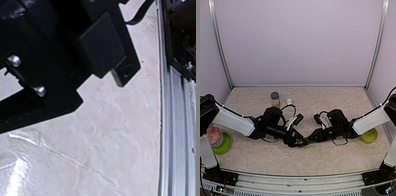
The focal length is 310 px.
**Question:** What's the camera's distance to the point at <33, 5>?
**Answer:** Approx. 9.6 cm

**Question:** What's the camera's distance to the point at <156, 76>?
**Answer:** Approx. 35.7 cm

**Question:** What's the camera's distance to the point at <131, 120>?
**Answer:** Approx. 28.7 cm

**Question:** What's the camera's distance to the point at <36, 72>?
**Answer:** Approx. 11.6 cm

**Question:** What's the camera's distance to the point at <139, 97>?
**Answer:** Approx. 31.3 cm

